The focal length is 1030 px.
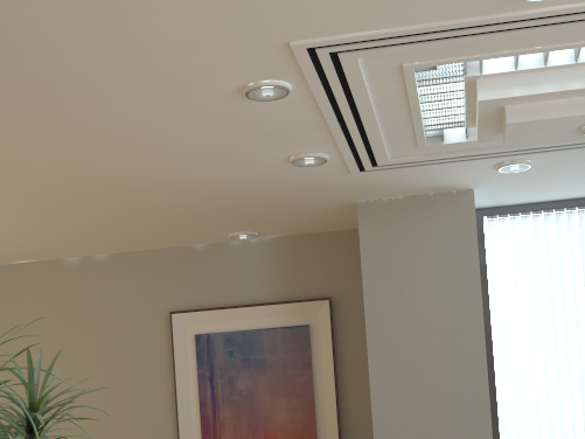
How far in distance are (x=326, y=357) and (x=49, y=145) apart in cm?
321

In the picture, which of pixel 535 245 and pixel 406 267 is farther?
pixel 535 245

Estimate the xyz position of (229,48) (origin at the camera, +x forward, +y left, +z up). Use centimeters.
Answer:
(435, 26, 68)

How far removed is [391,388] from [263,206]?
4.98 feet

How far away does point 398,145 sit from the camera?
5905 millimetres

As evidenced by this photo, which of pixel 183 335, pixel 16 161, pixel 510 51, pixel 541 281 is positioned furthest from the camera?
pixel 183 335

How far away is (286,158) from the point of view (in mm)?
6002

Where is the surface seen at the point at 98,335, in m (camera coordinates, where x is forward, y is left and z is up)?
(8.29, 1.57, -0.93)

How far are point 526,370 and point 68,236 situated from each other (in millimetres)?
3505

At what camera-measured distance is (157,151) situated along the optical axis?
18.7 feet

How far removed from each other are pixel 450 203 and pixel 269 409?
7.10 feet

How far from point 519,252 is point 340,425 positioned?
1868 millimetres

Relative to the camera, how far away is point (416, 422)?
22.4ft

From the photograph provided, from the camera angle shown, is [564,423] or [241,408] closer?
[564,423]

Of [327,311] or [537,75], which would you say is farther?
[327,311]

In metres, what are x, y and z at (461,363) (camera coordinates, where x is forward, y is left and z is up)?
(6.84, -1.14, -0.96)

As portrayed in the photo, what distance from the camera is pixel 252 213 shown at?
24.0 ft

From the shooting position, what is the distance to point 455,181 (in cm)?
682

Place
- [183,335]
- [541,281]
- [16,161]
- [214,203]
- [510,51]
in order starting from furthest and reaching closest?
[183,335] > [541,281] > [214,203] > [16,161] > [510,51]

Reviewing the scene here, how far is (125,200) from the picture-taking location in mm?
6704

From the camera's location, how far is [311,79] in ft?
15.5

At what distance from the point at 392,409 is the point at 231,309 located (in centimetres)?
178

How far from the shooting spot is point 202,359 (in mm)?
8060
